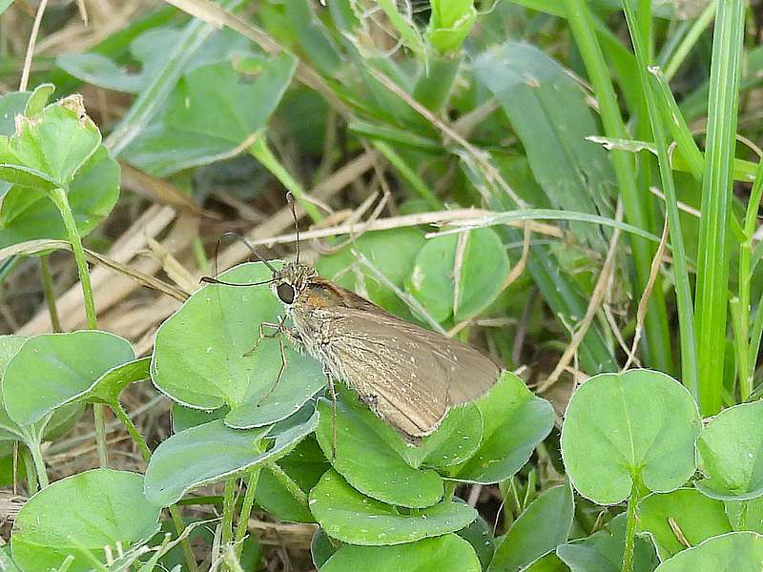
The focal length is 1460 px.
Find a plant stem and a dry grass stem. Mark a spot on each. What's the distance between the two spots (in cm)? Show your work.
Plant stem: at (87, 297), depth ≈ 12.0 cm
Dry grass stem: at (589, 310), depth ≈ 13.7 cm
Offset in the image plane ≈ 4.4 cm
Depth offset = 13.7 - 12.0 = 1.7 cm
Straight-line distance = sqrt(offset in the image plane^2 + depth offset^2) = sqrt(4.4^2 + 1.7^2) = 4.7 cm
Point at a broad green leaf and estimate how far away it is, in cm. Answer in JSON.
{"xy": [552, 130], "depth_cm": 14.8}
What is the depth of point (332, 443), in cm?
10.9
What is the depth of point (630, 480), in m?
0.105
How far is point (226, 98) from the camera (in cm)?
15.3
